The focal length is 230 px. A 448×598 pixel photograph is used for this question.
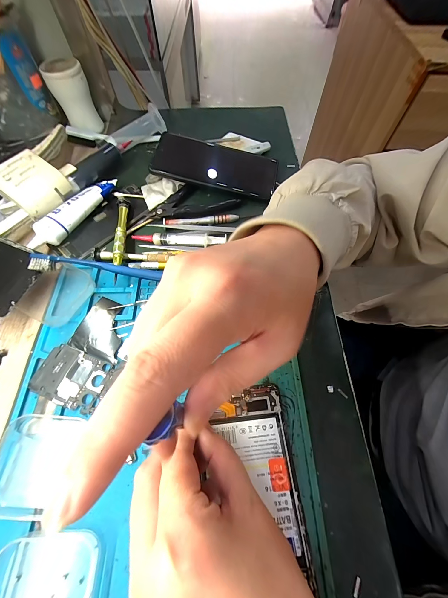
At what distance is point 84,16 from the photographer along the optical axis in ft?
0.905

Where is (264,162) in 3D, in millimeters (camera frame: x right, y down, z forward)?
(57, -191, 327)

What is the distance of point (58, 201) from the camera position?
28.3 centimetres

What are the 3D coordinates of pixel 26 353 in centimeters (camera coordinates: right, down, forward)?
(-19.6, 5.4, 23.2)

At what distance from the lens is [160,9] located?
1.292 m

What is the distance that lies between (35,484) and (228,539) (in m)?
0.160

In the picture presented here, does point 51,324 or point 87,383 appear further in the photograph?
point 51,324

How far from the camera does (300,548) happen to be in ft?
0.514

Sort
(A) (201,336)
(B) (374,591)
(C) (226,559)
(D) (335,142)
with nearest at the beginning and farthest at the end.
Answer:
(A) (201,336) < (C) (226,559) < (B) (374,591) < (D) (335,142)

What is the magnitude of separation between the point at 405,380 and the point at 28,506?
16.87 inches

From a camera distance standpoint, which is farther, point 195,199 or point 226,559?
point 195,199

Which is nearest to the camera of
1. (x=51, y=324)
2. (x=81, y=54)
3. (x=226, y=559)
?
(x=226, y=559)

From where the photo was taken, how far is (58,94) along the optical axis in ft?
1.115

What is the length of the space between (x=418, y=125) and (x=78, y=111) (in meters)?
0.709

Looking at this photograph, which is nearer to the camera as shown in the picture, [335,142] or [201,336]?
[201,336]

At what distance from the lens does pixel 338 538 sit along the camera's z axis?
165 mm

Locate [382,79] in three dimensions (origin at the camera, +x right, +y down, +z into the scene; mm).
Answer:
(378, -523, 558)

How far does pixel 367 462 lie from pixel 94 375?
0.241 meters

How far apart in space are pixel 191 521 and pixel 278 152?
40.9cm

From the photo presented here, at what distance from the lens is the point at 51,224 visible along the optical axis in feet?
0.868

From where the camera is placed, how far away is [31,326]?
0.242 metres

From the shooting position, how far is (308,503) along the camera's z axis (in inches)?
6.77

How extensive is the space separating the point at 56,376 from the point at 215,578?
0.625 ft
